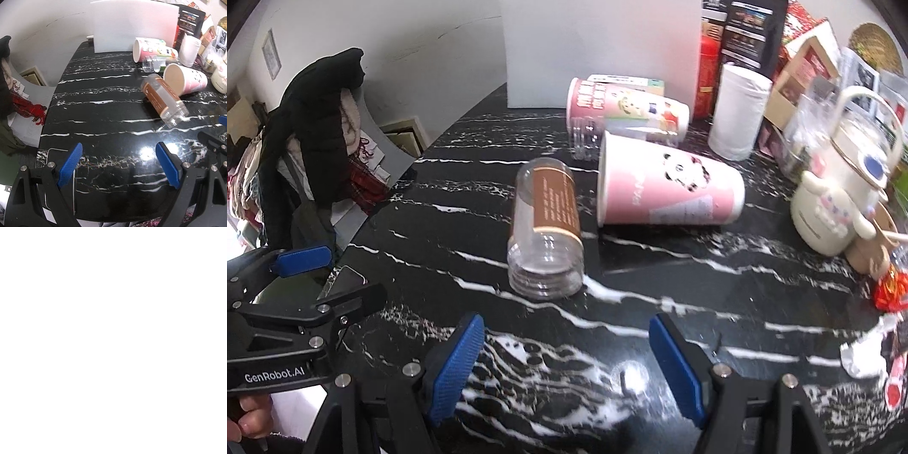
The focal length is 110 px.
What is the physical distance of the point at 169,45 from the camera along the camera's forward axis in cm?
36.1

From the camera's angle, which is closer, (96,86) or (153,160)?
(153,160)

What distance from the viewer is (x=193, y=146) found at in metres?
0.189

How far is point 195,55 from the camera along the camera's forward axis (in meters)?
0.299

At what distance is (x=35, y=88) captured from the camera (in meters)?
0.697

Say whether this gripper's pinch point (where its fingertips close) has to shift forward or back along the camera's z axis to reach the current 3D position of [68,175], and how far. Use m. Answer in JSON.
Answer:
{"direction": "back", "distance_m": 0.054}

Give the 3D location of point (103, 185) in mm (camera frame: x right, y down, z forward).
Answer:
(-21, 138, 170)

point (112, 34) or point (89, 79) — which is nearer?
point (89, 79)

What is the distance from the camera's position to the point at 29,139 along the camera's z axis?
1.753 feet

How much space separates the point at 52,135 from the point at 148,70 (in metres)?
0.339

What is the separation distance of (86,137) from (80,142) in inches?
0.69

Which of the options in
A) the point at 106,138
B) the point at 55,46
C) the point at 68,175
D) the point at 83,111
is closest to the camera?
the point at 68,175

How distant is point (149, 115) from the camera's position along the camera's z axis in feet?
0.801

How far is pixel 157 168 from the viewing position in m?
0.179

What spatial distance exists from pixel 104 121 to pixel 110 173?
0.376 ft

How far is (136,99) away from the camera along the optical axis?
270 mm

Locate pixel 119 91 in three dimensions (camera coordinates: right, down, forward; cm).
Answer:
(1.7, -5.9, 28.8)

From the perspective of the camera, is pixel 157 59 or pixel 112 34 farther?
pixel 112 34

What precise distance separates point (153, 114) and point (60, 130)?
232mm

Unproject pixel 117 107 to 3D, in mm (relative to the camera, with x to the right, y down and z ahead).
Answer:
(9, -15, 262)

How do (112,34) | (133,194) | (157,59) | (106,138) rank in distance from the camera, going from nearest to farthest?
1. (133,194)
2. (106,138)
3. (157,59)
4. (112,34)

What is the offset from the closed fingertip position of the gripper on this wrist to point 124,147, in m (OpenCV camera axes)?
(0.015, 0.036, 0.078)

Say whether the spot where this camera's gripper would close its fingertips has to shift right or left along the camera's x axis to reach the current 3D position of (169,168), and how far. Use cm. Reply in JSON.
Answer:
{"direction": "right", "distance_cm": 4.0}

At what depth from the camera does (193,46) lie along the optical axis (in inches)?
10.50

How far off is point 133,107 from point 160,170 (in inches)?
6.26

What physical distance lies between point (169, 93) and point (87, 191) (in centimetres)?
25.5

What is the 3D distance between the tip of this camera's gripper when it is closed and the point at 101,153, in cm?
9.4
